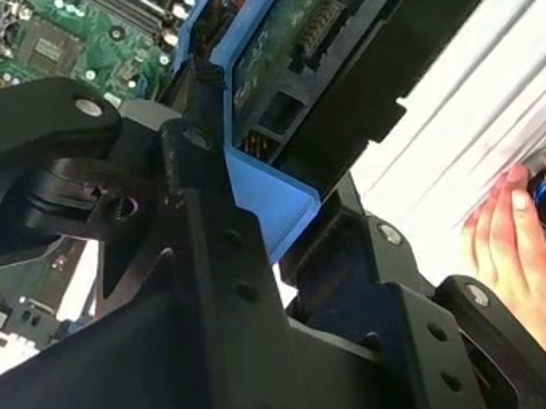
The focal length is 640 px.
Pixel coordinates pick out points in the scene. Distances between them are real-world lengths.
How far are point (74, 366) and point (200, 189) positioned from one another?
1.66 inches

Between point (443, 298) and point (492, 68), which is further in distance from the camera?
point (492, 68)

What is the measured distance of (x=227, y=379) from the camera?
0.07 metres

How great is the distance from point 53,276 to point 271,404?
43.3 centimetres

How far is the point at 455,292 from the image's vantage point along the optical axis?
0.12 metres

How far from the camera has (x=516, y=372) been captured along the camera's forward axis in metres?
0.11

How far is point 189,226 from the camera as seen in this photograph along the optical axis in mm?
91

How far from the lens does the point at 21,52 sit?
450mm

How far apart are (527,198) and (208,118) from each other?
41.1 centimetres

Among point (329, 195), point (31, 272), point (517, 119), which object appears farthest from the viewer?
point (517, 119)

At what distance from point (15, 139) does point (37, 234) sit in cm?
2.4

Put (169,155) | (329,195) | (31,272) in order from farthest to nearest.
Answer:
(31,272) > (329,195) > (169,155)

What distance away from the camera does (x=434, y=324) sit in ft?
0.33

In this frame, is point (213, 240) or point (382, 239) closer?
point (213, 240)

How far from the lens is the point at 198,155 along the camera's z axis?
11.5cm

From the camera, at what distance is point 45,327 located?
1.404ft

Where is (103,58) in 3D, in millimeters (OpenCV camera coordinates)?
(-125, -107, 456)

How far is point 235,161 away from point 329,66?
0.082ft

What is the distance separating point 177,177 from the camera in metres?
0.11

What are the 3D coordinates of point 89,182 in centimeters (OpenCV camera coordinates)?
(-3.3, -0.4, 11.2)

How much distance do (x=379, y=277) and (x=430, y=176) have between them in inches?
16.91

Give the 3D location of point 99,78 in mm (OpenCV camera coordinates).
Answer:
(-130, -95, 464)
